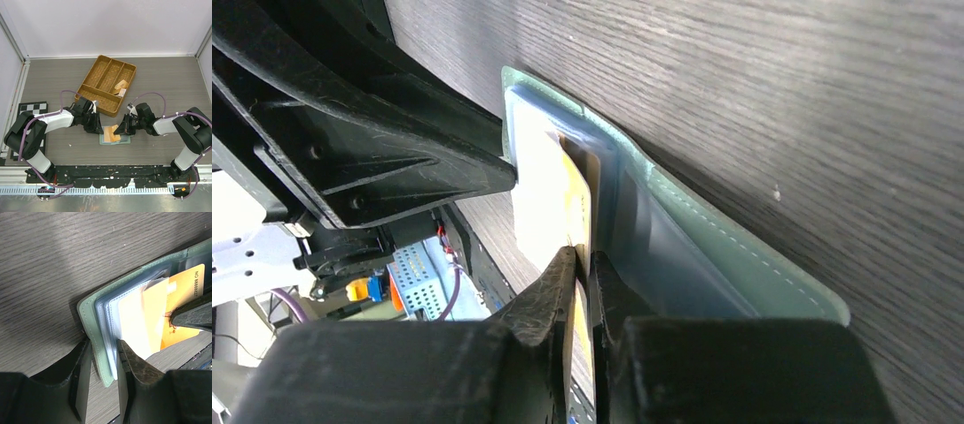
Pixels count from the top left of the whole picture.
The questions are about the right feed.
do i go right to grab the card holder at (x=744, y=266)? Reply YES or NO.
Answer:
YES.
